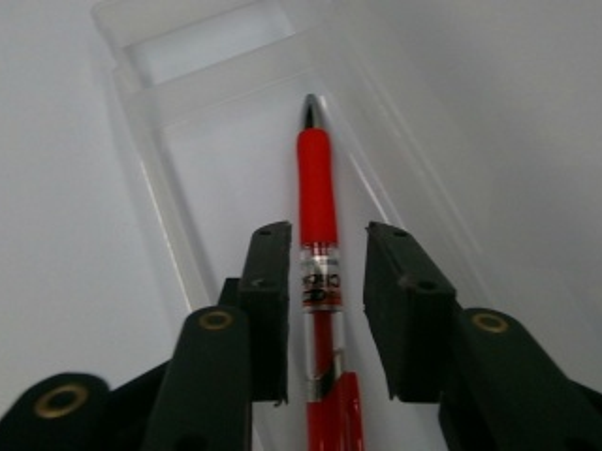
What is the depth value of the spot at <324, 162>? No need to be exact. The spot at <324, 162> is at a depth of 5 in.
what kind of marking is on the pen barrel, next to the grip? dark printed lettering
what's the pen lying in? The pen is lying in a clear plastic tray.
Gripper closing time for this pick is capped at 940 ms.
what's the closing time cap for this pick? The closing time cap is 940 ms.
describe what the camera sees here A red pen lies in a clear plastic tray on a pale surface, with two black gripper fingers on either side of it.
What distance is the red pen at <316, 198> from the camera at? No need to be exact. The red pen at <316, 198> appears at a camera distance of 5 in.
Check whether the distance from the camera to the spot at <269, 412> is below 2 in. Nope.
